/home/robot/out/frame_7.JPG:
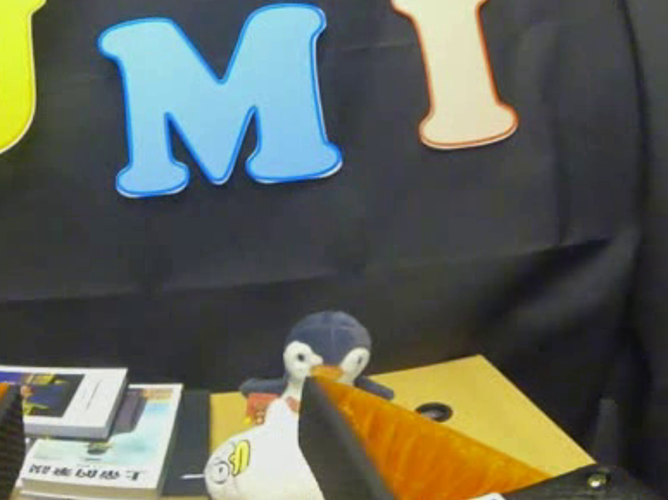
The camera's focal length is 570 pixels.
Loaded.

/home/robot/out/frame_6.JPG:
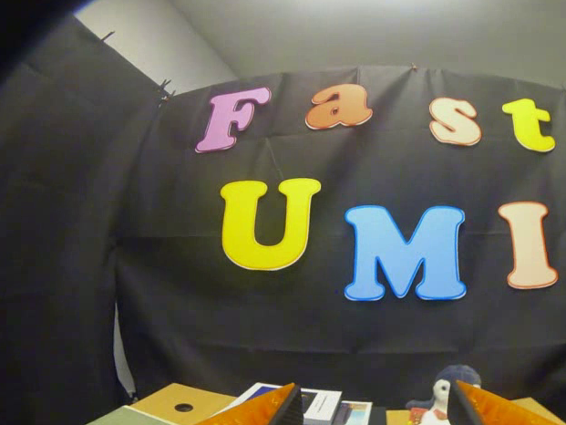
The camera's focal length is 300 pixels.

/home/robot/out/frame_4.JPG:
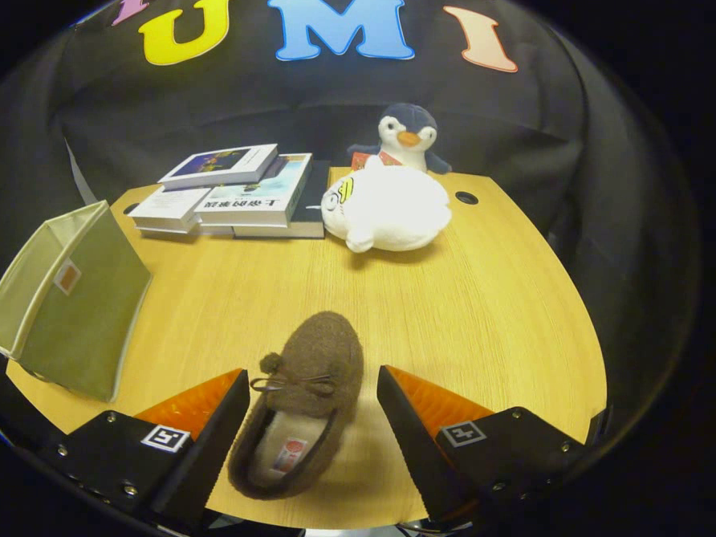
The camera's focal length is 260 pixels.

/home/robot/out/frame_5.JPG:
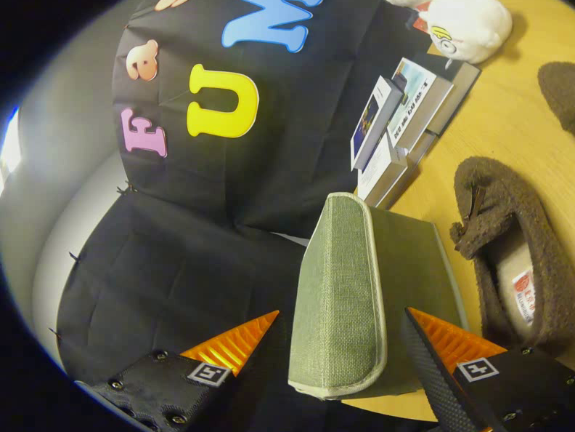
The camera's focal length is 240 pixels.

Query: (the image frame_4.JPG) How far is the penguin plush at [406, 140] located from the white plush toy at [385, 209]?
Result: Just about 15.9 cm.
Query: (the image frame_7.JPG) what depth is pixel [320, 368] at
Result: It's about 64.0 cm away.
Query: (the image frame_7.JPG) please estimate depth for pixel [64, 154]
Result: Somewhere near 79.8 cm.
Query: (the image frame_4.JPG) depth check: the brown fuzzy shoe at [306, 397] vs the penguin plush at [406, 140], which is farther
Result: The penguin plush, I'd say.
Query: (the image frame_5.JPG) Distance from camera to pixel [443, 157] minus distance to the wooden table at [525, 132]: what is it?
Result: Around 17.3 cm deeper.
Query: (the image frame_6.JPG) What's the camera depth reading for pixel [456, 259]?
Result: 72.5 cm.
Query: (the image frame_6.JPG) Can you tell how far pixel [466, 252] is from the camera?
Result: Somewhere near 72.2 cm.
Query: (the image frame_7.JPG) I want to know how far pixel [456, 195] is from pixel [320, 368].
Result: The distance is about 41.9 cm.
